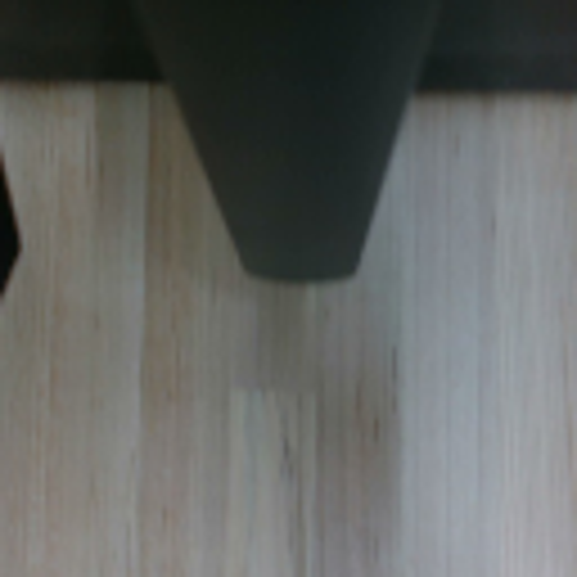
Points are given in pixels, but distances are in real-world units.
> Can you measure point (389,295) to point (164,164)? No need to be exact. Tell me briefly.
0.09 m or so.
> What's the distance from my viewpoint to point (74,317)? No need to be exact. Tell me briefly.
I'd estimate 0.21 m.
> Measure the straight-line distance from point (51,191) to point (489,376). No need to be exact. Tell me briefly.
It comes to 0.17 m.
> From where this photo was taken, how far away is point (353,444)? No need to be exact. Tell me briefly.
0.20 m, roughly.
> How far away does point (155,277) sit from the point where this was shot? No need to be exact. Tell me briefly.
Estimated at 0.21 m.
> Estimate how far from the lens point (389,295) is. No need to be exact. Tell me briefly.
Approximately 0.21 m.
